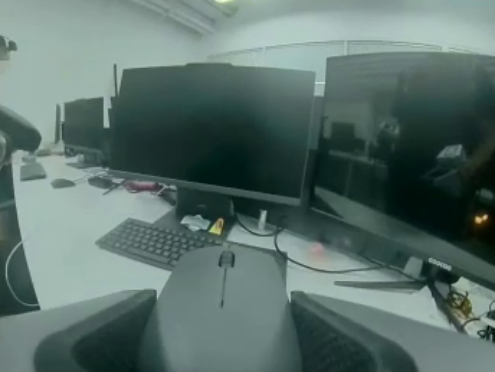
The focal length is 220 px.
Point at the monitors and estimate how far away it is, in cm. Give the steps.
Position in the image: (210, 131)
Endpoints: (201, 191), (216, 63)
Apparent size = √((216 - 201)² + (191 - 63)²) = 129 px
Physical size ≈ 33.2 cm
Depth = focal length · physical size / apparent size = 220 · 33.2 / 129 = 56.6 cm
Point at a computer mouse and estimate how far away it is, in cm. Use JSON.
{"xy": [219, 353], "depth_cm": 7.3}
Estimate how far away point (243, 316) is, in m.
0.090
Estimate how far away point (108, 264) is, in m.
0.401
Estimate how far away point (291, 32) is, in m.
2.711
